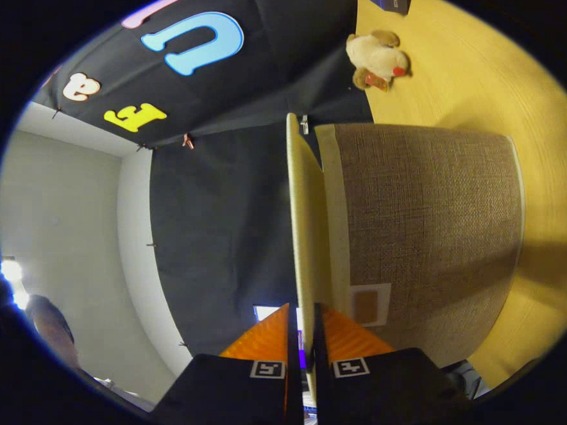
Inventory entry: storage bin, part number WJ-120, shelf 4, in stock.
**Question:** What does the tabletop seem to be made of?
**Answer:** It seems to be made of light-coloured wood or a wood-look laminate.

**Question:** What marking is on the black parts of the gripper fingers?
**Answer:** Each one has a small square black-and-white tag, like a printed fiducial marker.

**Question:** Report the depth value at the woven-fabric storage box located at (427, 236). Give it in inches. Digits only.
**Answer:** 4.2

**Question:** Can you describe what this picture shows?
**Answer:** A gripper with orange-tipped fingers is at the edge of a brown woven-textured box on a wooden table, with a small plush toy nearby and colourful letters on a black backdrop.

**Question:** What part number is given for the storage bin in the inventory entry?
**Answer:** WJ-120

